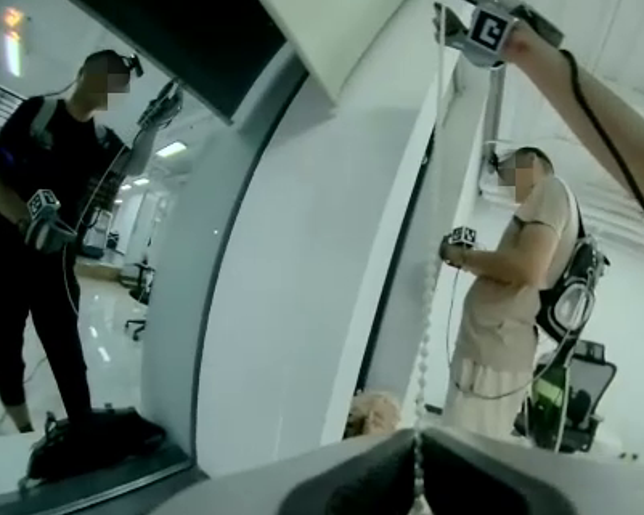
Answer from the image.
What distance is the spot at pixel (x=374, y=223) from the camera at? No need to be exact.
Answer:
15in.
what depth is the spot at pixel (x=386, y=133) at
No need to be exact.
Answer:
17in.
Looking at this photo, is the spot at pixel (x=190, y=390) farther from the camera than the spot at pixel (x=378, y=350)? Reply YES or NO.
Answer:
NO.
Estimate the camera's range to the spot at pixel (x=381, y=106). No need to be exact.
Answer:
18in.
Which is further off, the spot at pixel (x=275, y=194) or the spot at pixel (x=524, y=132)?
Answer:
The spot at pixel (x=524, y=132).
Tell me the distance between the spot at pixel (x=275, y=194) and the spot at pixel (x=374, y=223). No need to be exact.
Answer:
9in.
